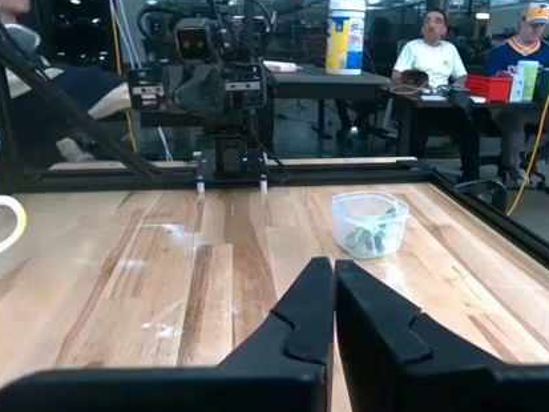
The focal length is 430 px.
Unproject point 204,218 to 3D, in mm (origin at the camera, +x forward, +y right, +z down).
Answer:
(635, -102, 18)

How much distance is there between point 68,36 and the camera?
132.44 inches

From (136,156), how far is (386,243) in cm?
46.1

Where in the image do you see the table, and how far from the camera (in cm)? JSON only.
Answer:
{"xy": [330, 80], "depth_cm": 117.6}

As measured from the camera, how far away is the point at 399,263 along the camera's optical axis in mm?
506

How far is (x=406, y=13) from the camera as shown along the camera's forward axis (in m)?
3.392

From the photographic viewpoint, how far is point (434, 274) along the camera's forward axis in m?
0.482

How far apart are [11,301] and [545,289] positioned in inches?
21.78

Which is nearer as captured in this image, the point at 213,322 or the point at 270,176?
the point at 213,322

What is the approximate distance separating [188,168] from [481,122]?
8.189ft

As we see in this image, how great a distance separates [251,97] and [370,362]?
53.5 cm

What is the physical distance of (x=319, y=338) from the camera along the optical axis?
6.6cm

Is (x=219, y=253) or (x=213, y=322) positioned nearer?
(x=213, y=322)

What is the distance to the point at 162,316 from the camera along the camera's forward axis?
41.3 centimetres

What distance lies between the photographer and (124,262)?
1.685ft

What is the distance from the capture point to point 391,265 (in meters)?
0.503

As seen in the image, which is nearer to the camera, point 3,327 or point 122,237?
point 3,327

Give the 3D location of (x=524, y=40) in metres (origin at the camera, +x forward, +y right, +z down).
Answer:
(2.418, 1.461, -0.968)
